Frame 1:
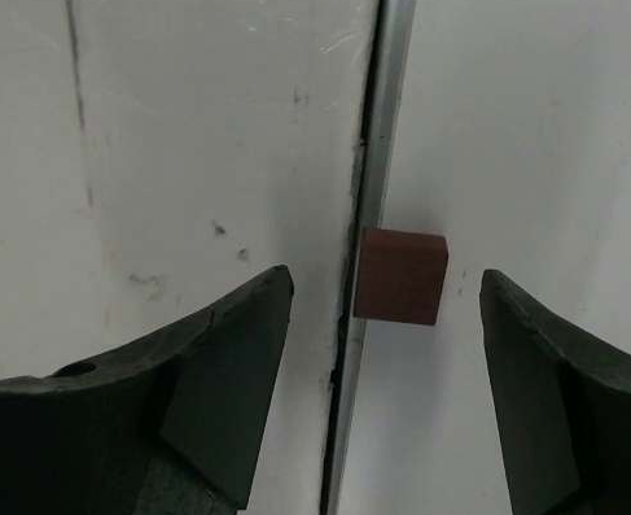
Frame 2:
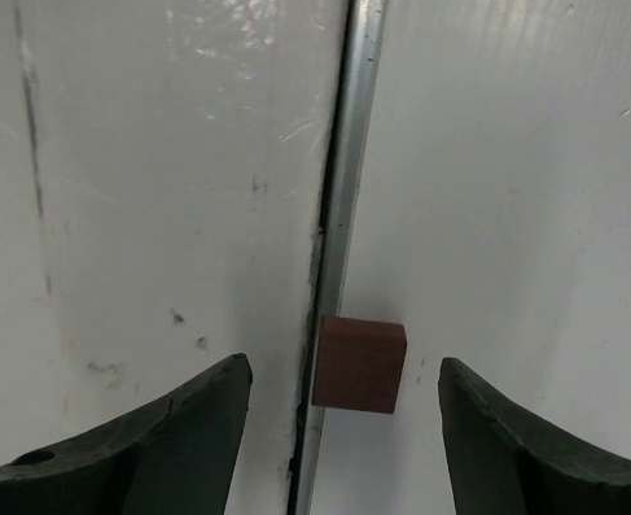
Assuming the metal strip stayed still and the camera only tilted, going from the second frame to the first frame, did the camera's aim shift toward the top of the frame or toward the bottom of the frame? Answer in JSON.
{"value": "toward the bottom of the frame"}

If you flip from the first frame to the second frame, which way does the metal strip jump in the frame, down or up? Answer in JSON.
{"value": "down"}

